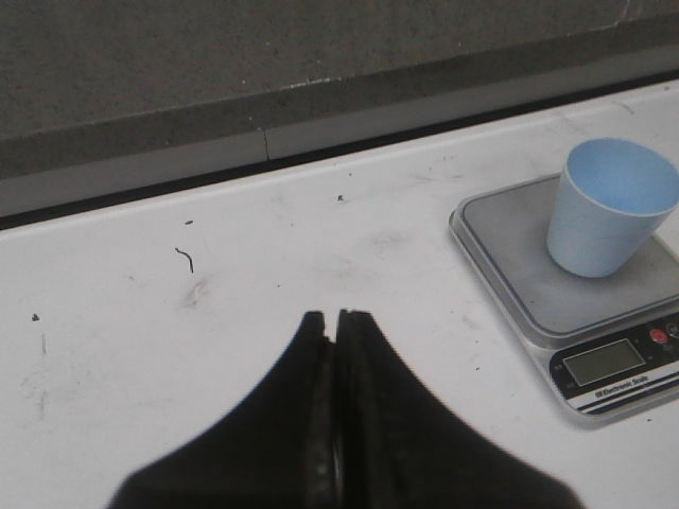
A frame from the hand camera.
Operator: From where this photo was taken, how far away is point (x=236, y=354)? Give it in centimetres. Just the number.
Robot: 40.3
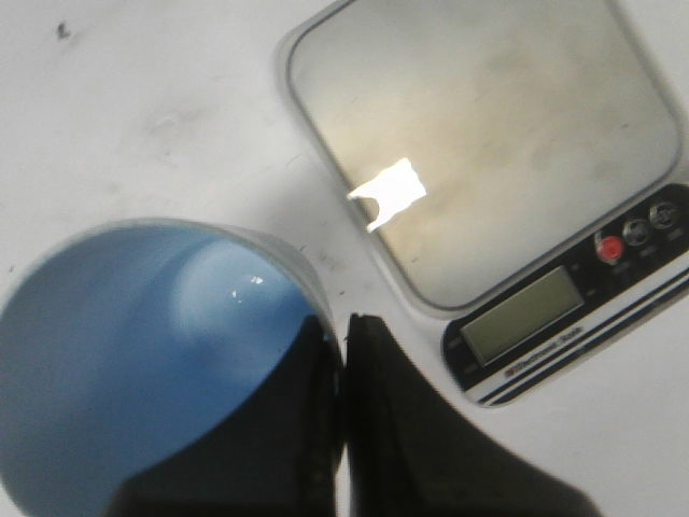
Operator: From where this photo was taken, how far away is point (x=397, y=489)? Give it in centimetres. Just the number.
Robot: 6.6
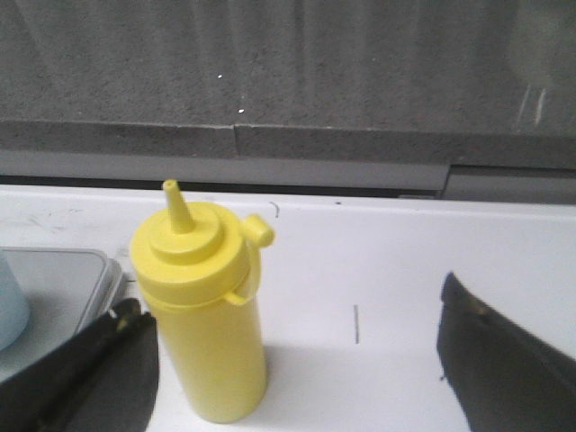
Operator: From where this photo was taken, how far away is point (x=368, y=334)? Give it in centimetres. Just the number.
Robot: 37.2
